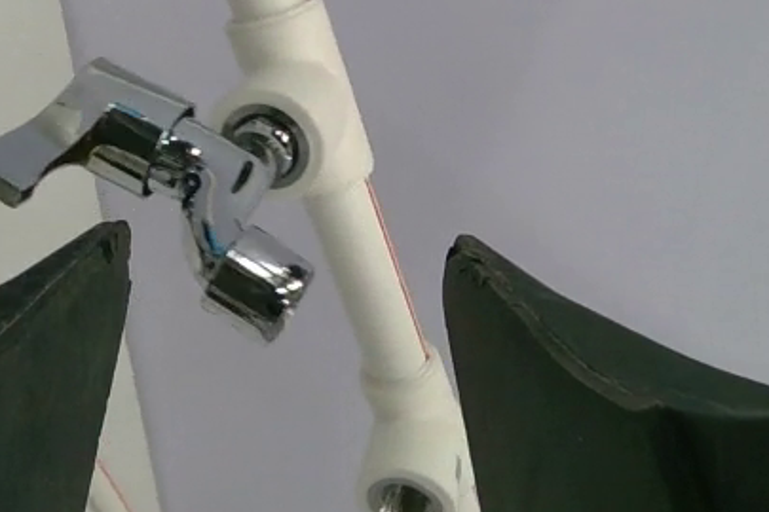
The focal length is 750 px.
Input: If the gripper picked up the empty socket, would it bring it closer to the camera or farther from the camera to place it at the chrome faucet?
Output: Closer.
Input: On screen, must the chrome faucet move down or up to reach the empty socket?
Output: Down.
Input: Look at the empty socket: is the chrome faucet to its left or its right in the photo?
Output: Left.
